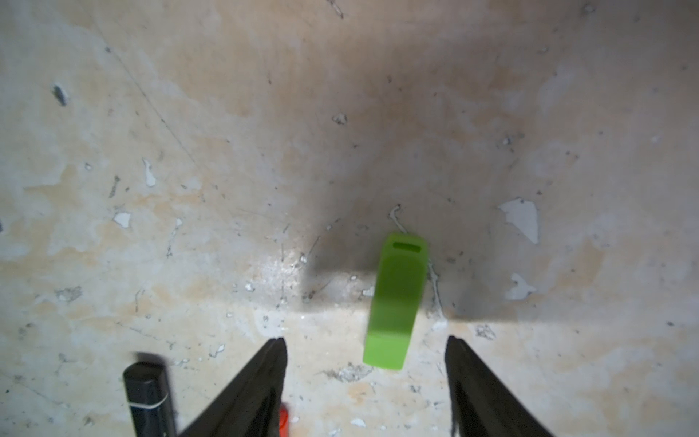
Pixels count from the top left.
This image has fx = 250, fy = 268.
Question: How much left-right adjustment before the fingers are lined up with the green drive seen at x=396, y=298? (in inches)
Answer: right 0.6in

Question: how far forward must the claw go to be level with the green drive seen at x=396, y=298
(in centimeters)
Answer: roughly 0.8cm

